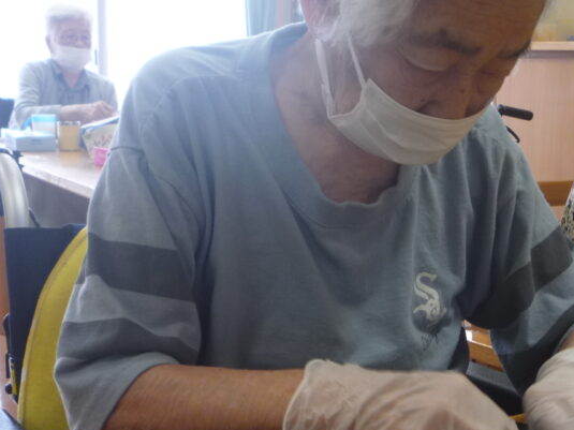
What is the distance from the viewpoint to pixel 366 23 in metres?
0.89

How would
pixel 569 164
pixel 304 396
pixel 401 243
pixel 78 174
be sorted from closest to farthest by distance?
pixel 304 396
pixel 401 243
pixel 78 174
pixel 569 164

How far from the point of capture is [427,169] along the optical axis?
110 cm

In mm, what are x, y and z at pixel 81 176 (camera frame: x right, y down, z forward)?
(-589, -110, 2707)

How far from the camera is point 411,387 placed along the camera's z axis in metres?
0.82

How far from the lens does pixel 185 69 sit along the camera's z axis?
1.03 meters

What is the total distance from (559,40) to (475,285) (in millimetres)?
4065

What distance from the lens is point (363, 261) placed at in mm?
1010

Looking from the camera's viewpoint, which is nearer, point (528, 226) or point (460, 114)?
point (460, 114)

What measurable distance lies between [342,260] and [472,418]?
0.27 meters

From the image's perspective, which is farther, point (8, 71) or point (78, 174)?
point (8, 71)

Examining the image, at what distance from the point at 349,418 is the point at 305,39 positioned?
0.47 metres

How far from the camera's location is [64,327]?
910 mm

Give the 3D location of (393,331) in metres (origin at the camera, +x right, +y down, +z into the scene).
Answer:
(0.12, 0.13, 1.02)

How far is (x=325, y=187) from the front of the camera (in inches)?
40.7

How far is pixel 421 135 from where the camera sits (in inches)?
38.0

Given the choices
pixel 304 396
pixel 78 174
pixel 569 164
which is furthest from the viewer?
pixel 569 164

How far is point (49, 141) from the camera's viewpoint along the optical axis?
3452 mm

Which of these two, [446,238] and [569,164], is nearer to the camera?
[446,238]

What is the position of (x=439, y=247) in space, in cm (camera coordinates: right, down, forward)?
(18, 4, 109)

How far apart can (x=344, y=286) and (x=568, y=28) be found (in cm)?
436

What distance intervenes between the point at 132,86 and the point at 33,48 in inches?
172

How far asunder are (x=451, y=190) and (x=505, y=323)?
0.63 ft
